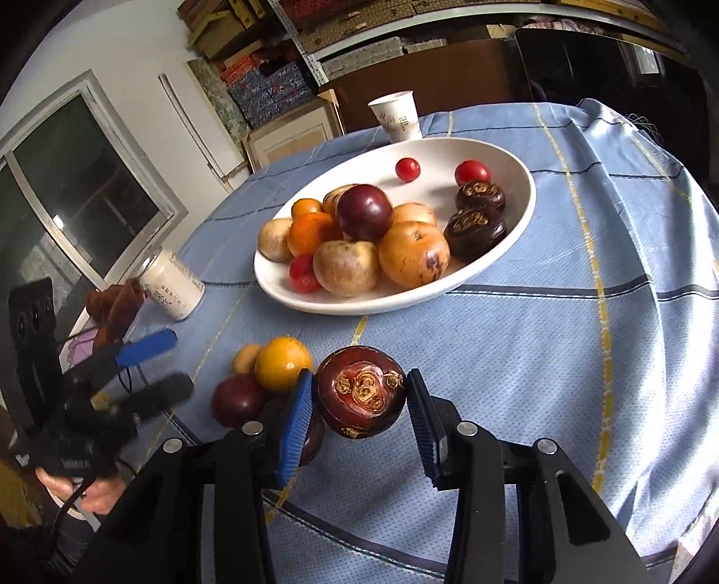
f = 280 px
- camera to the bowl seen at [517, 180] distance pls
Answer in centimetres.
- 18.0 cm
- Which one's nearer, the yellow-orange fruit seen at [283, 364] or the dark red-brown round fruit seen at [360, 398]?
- The dark red-brown round fruit
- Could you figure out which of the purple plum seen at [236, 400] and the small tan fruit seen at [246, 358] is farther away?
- The small tan fruit
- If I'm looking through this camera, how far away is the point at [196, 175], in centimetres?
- 119.1 cm
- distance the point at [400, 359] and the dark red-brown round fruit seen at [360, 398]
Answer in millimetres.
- 60 mm
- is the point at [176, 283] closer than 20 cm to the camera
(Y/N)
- N
